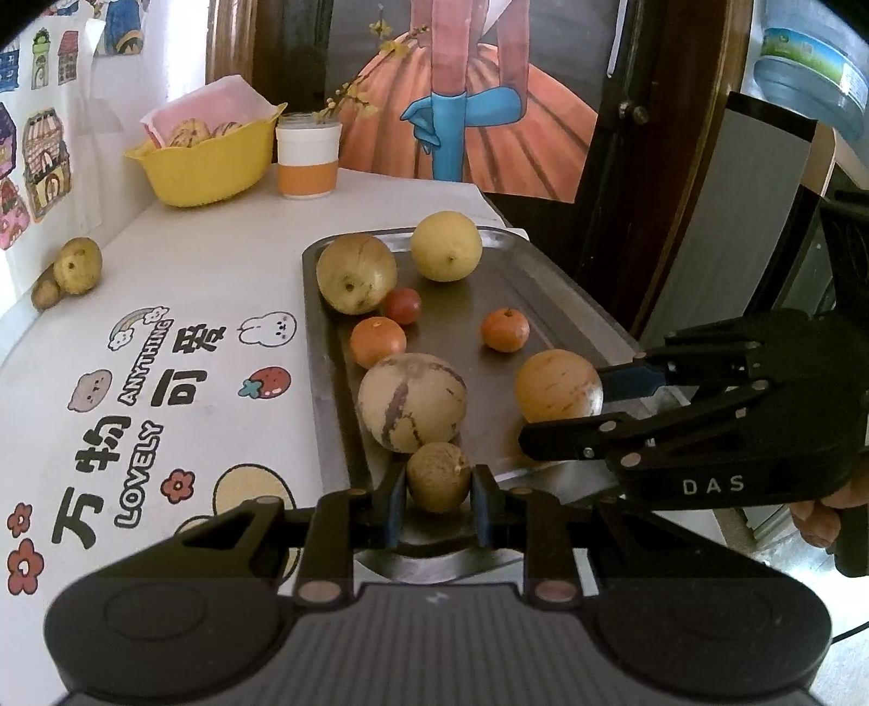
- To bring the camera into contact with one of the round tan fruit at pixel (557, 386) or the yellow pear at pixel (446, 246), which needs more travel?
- the yellow pear
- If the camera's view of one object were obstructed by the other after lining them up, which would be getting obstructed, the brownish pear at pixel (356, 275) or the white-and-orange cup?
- the white-and-orange cup
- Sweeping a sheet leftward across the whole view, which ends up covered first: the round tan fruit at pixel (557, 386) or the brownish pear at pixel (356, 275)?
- the round tan fruit
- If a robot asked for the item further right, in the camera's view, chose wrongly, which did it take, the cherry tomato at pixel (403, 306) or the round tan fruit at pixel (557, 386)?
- the cherry tomato
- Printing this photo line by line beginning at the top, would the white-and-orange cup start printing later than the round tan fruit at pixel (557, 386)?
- no
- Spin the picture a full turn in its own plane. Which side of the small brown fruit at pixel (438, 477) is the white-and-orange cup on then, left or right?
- left
